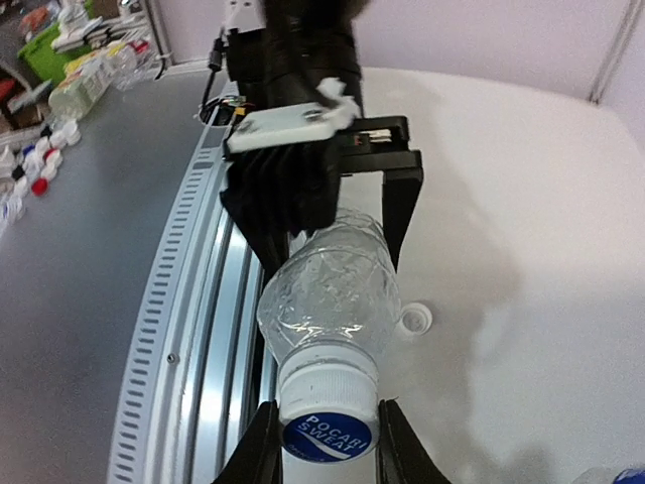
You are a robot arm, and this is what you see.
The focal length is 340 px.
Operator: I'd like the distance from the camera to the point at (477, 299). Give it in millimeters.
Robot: 335 millimetres
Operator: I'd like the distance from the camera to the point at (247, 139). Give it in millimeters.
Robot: 101 millimetres
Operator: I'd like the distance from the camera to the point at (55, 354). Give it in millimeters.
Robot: 292 millimetres
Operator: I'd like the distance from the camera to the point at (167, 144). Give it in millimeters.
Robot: 482 millimetres
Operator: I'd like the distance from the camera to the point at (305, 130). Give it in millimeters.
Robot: 100 millimetres
